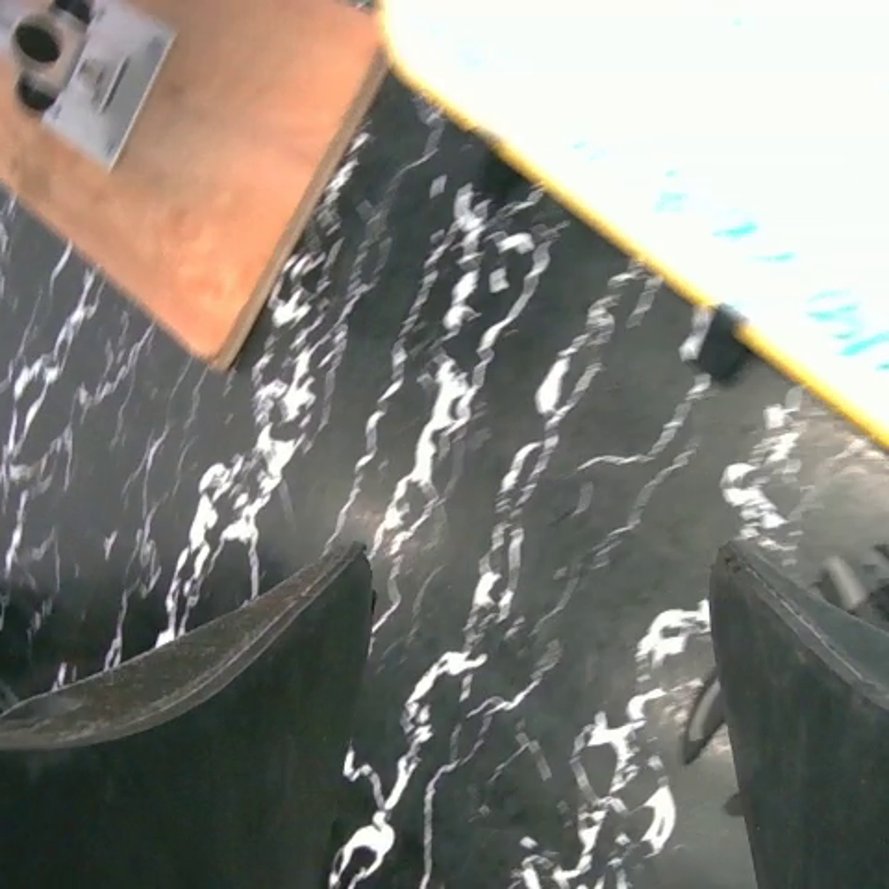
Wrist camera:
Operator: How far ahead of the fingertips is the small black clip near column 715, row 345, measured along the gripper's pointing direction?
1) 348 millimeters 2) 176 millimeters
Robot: 2
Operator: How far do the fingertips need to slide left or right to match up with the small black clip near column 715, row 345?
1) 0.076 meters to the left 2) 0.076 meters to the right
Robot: 2
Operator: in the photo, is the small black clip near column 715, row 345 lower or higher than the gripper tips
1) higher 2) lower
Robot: 1
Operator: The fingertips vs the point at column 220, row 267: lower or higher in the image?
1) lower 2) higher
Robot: 1
